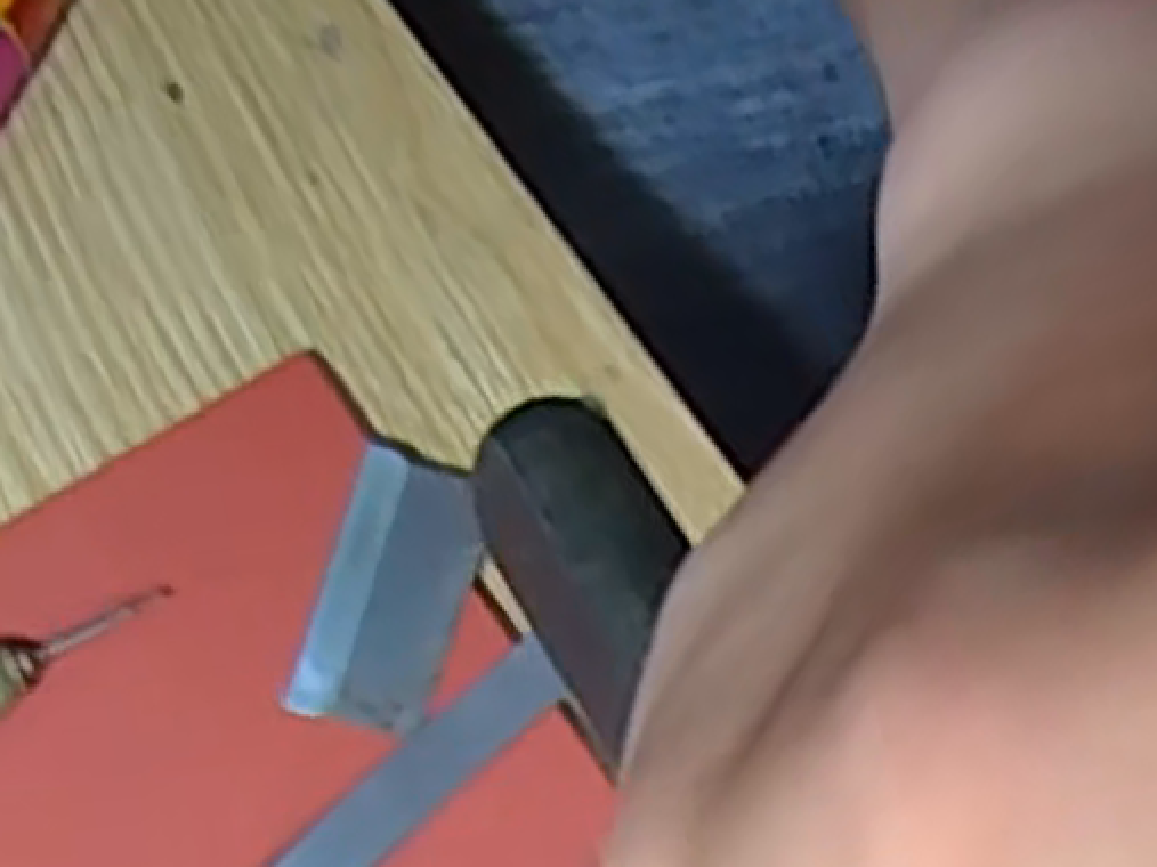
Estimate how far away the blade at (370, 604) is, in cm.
24.3
